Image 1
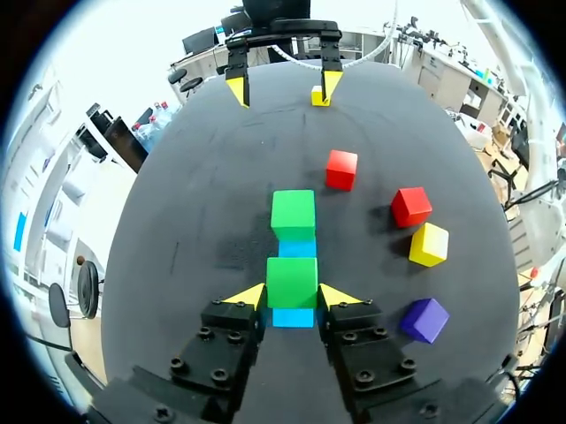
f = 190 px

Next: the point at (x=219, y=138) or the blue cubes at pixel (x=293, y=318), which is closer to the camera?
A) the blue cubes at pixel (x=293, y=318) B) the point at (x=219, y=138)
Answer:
A
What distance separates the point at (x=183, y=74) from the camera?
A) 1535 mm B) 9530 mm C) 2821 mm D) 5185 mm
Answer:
A
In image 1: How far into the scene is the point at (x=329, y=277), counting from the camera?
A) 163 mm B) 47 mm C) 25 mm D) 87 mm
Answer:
A
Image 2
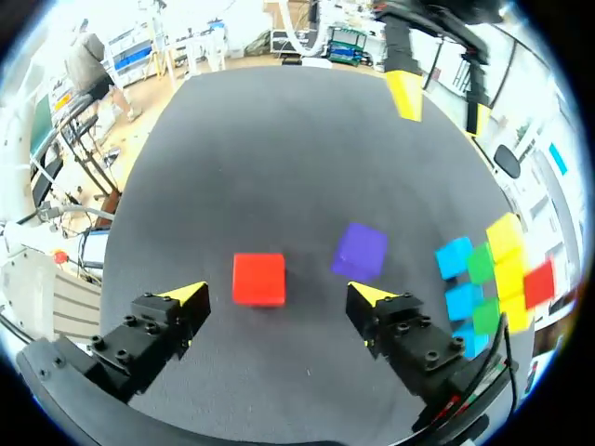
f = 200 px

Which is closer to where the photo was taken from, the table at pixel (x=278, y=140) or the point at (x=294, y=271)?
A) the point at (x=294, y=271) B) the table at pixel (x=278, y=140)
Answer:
A
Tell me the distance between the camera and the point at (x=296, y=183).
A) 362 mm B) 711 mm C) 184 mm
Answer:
C
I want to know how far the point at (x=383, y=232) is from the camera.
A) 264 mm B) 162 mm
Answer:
B
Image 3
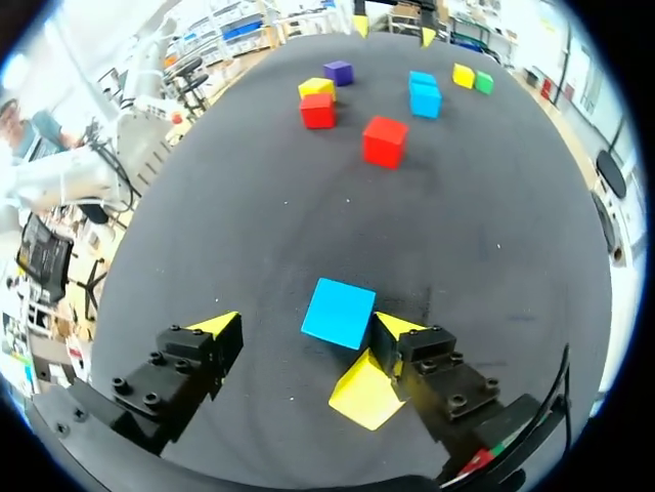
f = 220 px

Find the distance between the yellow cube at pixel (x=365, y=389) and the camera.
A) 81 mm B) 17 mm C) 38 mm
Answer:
A
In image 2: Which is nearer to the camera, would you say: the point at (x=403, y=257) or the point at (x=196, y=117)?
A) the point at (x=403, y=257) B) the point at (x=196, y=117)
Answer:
A
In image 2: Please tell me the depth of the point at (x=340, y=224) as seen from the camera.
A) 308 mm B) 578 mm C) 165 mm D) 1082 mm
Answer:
C
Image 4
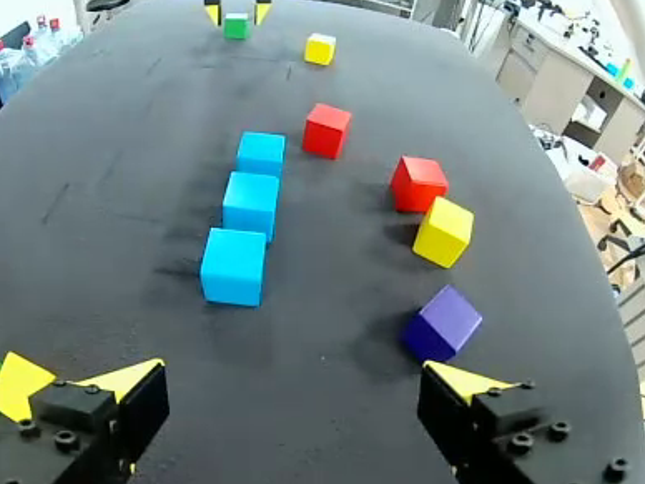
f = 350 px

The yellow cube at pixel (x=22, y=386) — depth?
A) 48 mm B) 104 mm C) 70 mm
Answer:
B
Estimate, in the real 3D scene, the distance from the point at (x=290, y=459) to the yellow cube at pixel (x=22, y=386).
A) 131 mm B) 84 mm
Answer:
A
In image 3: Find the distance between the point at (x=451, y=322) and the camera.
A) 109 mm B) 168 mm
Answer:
A
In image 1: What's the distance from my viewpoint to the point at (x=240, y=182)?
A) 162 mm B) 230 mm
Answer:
B
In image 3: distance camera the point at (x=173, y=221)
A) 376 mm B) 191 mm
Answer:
B
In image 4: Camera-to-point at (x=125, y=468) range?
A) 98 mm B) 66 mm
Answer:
B
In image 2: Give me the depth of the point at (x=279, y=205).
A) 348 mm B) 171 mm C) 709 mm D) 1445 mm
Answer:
B
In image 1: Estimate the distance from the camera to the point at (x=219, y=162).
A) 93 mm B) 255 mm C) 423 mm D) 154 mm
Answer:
B
